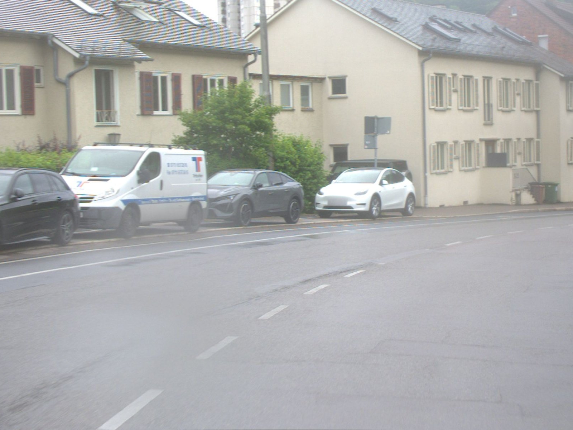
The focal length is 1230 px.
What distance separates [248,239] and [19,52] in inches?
496

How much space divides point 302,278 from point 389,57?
3331 centimetres

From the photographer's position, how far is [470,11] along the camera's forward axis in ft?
213

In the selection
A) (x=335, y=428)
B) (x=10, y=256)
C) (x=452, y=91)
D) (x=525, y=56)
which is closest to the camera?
(x=335, y=428)

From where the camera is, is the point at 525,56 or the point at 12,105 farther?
the point at 525,56

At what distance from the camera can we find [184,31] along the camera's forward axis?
44333 millimetres

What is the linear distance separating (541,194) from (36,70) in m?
28.2

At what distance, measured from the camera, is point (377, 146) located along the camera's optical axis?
4326 centimetres

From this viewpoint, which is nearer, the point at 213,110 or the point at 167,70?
the point at 213,110

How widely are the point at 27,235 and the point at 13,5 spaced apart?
17.9m

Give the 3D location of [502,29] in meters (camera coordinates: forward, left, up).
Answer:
(63.59, -11.17, 9.50)

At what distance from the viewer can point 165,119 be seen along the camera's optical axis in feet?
139

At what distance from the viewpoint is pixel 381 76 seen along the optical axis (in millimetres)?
50952

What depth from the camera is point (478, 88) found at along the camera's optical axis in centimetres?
5425

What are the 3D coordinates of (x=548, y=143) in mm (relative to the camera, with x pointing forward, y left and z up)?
(61254, -13053, 3546)

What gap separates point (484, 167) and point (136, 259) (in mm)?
35490

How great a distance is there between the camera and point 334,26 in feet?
170

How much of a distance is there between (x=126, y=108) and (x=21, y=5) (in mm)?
4473

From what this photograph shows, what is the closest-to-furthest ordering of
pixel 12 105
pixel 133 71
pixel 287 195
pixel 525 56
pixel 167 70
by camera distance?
pixel 287 195
pixel 12 105
pixel 133 71
pixel 167 70
pixel 525 56

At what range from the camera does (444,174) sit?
51.3 meters

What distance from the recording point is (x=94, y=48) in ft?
122

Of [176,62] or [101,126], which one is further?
[176,62]

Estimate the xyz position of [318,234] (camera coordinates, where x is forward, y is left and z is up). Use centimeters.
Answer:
(2997, -79, -47)
